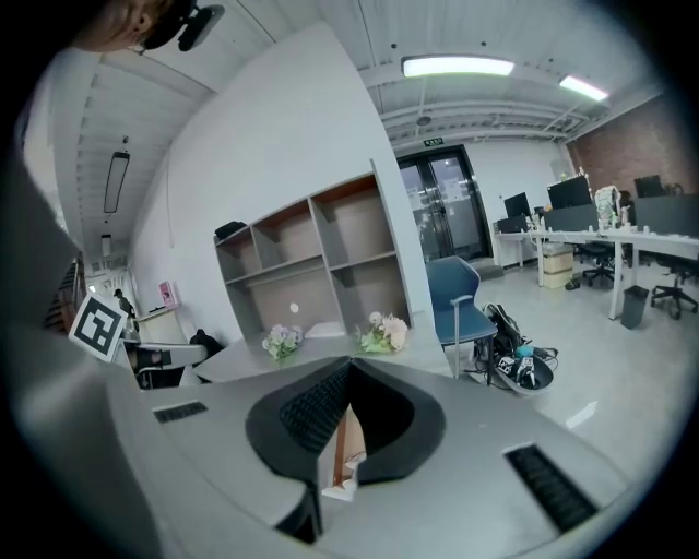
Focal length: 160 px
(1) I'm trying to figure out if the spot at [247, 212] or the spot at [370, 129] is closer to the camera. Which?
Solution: the spot at [370, 129]
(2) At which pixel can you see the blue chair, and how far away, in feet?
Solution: [462, 307], 3.7 feet
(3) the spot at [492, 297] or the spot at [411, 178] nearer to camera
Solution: the spot at [492, 297]
